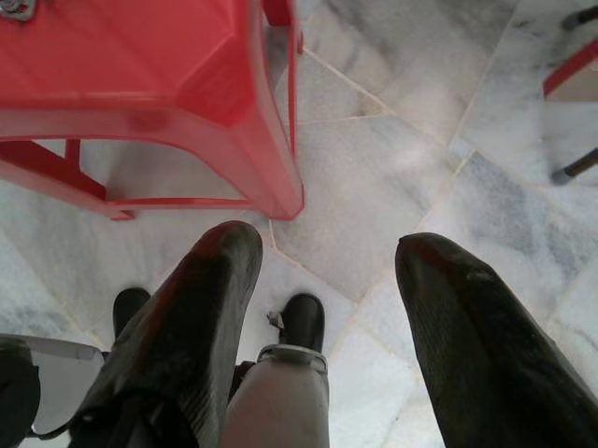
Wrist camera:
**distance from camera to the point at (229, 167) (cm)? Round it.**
31 centimetres

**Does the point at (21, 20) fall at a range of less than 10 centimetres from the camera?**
no

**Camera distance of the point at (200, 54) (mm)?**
198 millimetres

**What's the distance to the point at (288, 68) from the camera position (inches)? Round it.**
26 inches

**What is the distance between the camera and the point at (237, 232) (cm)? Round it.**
9 centimetres

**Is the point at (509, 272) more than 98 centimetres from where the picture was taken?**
no

